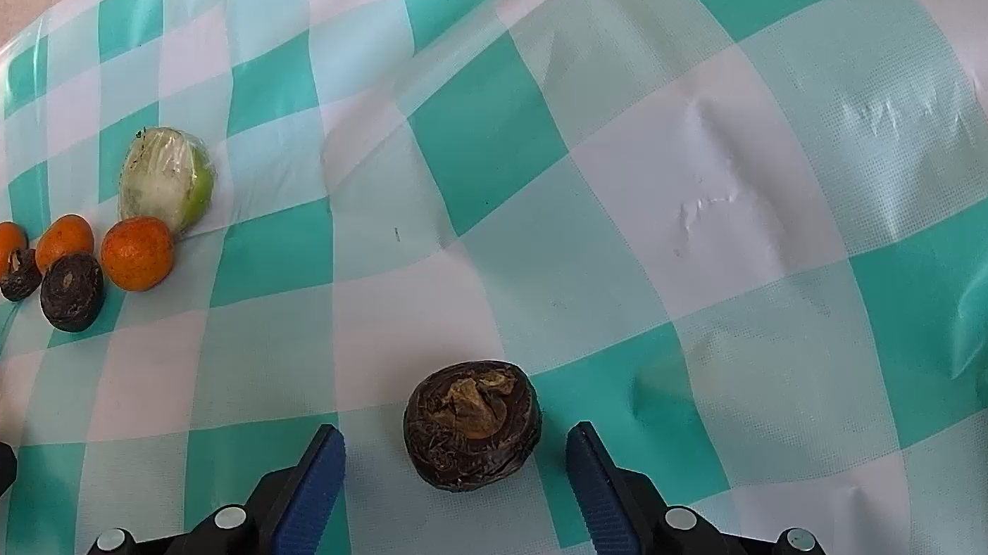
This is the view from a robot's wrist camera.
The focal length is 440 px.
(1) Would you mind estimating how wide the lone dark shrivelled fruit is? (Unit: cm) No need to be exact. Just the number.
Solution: 4
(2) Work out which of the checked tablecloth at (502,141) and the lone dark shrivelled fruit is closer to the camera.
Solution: lone dark shrivelled fruit
